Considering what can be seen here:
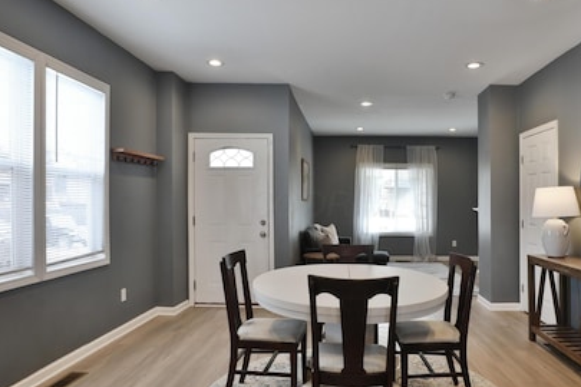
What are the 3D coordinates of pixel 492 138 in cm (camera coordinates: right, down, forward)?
(237, -64, 439)

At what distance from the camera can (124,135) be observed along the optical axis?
402 cm

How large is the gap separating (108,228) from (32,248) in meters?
0.85

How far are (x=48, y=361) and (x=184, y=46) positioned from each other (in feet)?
8.80

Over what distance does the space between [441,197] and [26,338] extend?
23.9ft

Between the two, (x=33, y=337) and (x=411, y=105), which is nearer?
(x=33, y=337)

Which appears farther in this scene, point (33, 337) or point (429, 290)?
point (33, 337)

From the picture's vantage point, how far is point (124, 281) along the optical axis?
395 cm

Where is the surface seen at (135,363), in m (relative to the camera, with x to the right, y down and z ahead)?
(-1.15, 1.29, 3.17)

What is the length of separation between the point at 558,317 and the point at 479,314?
3.15ft

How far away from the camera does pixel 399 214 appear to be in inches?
321

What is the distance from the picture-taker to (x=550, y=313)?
11.8 ft

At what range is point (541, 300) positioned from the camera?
323 centimetres

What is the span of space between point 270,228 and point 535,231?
2.91 metres

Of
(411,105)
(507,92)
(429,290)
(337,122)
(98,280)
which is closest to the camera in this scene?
(429,290)

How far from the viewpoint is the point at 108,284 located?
3.70 metres

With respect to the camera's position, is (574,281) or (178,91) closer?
(574,281)

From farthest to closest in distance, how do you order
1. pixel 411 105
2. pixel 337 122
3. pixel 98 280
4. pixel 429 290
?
pixel 337 122, pixel 411 105, pixel 98 280, pixel 429 290

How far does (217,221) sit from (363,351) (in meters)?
3.20

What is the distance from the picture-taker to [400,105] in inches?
217

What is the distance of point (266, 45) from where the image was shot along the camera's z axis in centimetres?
356

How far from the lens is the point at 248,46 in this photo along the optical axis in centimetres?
362

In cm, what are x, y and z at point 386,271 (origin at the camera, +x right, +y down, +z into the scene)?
(69, 56, 274)
